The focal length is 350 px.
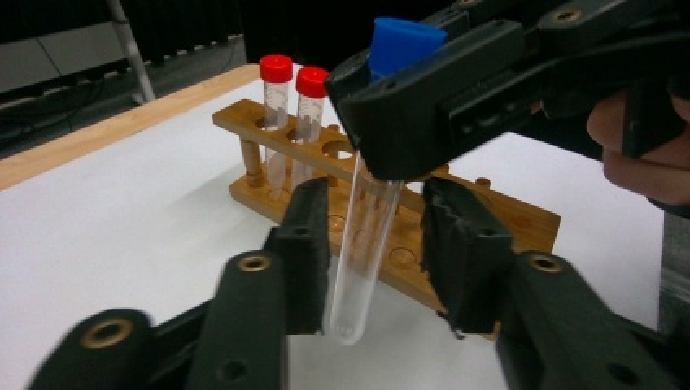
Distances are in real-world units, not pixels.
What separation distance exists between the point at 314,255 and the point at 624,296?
0.281m

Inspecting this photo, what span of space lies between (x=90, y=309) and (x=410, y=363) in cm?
21.4

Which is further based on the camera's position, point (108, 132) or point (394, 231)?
point (108, 132)

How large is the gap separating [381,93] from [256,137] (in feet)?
0.639

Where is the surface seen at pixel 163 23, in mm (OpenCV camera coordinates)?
(-1044, -992, 2015)

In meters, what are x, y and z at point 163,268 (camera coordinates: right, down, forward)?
(-0.135, 0.054, 0.262)

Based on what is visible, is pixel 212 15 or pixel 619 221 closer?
pixel 619 221

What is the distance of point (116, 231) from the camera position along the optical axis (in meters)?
0.288

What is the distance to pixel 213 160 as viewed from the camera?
367 mm

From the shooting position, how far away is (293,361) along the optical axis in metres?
0.213

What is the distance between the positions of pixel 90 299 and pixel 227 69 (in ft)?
6.771

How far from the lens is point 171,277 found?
25.7cm

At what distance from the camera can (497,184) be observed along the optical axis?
347 mm

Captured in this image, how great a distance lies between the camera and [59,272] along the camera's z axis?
257 millimetres

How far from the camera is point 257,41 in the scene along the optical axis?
142.4 centimetres

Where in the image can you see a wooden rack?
(503, 215)

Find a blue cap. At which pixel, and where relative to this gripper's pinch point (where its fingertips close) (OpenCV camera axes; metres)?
(406, 44), offset (0.004, -0.041, -0.034)

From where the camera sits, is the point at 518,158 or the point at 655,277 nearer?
the point at 655,277

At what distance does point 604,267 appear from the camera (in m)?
0.274
